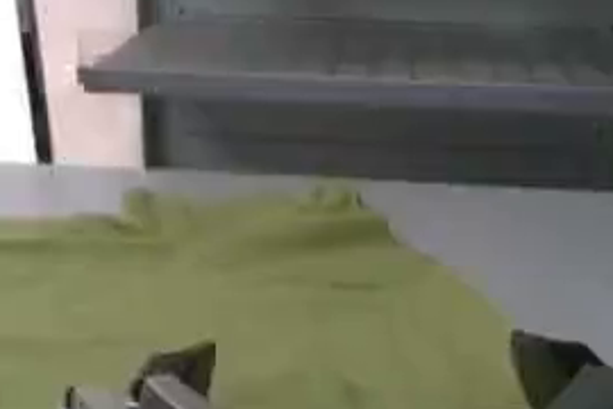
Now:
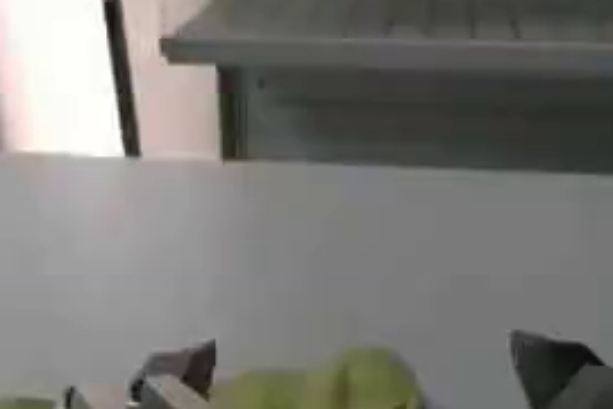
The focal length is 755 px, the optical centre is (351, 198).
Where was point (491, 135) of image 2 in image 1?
[402, 168]
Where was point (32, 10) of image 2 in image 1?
out of view
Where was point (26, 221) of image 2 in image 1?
out of view
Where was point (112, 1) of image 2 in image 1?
[29, 32]
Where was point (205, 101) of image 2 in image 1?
[133, 133]
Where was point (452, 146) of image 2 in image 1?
[366, 179]
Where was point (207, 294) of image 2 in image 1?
[59, 270]
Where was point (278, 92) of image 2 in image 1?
[200, 124]
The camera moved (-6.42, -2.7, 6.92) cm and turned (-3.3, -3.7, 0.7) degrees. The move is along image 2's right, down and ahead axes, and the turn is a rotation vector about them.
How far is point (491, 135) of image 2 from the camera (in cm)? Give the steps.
Same point in image 1: (402, 168)
Lens distortion: small
With the camera's turn undone = (402, 168) rotated by (3.3, 3.7, -0.7) degrees = (451, 123)
Parallax in x = 451 − 491 = -40 px
Pixels from centre = 451 − 351 = 100 px
Depth = (focal length × move right − pixels from centre × move ahead) ÷ parallax = (755 × (-6.42) − 100 × 6.92) ÷ (-40) = (-4847.1 − 692) ÷ (-40) = -5539.1 ÷ (-40) = 138.5 cm
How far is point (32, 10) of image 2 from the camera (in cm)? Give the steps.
Same point in image 1: out of view, so can't triangulate
Depth by eye ≈ 166.3 cm
